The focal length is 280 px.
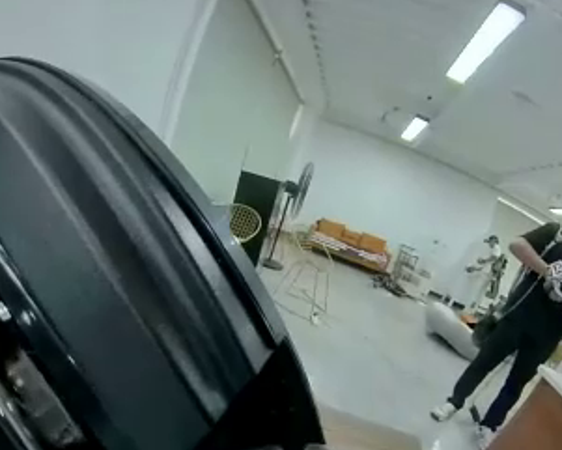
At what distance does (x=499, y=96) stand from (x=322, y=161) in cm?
341.7

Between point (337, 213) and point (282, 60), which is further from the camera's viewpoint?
point (337, 213)

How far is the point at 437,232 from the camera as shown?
512.9 cm

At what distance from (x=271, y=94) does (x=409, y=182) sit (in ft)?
10.410

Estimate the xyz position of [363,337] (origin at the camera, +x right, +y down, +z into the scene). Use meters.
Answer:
(0.748, 0.978, 2.314)

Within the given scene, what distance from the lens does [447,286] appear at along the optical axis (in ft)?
16.455

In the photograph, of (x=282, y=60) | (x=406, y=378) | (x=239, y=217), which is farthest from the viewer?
(x=282, y=60)

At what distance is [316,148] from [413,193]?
2066 millimetres

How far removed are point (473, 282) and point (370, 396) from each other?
4697mm

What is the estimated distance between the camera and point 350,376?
1.607 metres

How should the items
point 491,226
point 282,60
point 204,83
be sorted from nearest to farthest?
1. point 204,83
2. point 282,60
3. point 491,226

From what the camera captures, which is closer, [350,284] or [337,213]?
[350,284]

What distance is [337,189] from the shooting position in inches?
222.29

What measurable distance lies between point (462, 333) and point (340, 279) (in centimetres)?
195.0

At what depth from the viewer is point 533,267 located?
47.68 inches

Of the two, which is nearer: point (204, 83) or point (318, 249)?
point (204, 83)

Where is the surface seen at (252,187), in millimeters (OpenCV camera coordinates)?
(-262, -356, 2733)

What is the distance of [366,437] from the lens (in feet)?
3.109

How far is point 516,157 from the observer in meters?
3.637

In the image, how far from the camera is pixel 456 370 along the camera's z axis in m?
2.233

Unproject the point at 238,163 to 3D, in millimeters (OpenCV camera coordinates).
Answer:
(-485, -712, 3313)

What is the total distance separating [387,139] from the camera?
5443mm

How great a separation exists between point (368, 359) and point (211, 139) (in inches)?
90.77
